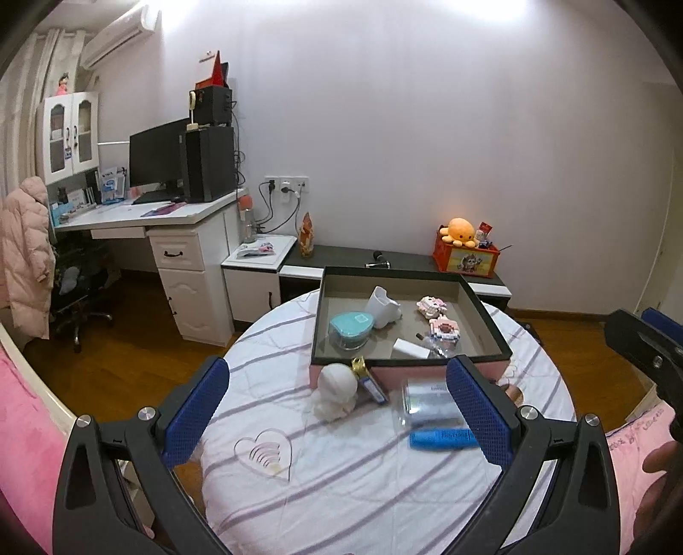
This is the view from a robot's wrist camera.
Which one is more in the foreground, pixel (552, 271) or pixel (195, 124)?
The closer one is pixel (195, 124).
Along the viewing direction, how far away is pixel (515, 135)? [metres]
The depth is 1.06 m.
Depth estimate for pixel (356, 141), please. [metres]
That's 1.22 m.
